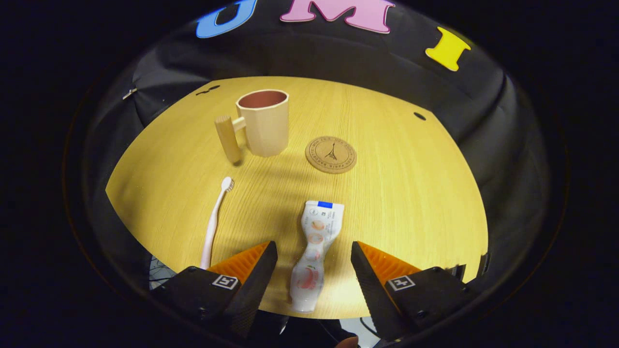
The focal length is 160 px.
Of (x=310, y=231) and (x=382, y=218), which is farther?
(x=382, y=218)

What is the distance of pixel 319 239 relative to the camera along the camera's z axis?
0.156 metres

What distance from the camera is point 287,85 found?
0.456m

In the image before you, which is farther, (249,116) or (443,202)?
(443,202)

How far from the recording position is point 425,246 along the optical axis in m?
0.175

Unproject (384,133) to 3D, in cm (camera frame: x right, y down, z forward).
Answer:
(17.9, -12.3, 33.1)

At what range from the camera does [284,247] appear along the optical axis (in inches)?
6.93

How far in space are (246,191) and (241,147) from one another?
11.1 centimetres

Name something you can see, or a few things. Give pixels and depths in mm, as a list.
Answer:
- cork coaster (331, 154): 272 mm
- toothpaste tube (315, 253): 145 mm
- beige cup (263, 123): 200 mm
- bench (411, 203): 221 mm
- pale pink toothbrush (214, 217): 180 mm

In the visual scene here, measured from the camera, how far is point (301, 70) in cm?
48.3

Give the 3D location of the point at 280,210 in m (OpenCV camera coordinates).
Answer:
(-0.041, 0.050, 0.206)

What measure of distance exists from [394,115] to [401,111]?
0.220 feet

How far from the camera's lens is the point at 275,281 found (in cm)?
14.8

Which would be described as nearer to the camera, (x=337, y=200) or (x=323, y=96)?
(x=337, y=200)

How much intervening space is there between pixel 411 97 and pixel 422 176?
0.488m

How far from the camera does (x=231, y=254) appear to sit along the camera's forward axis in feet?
0.529

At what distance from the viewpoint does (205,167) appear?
23.8 cm

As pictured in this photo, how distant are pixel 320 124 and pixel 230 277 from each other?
33.9 centimetres
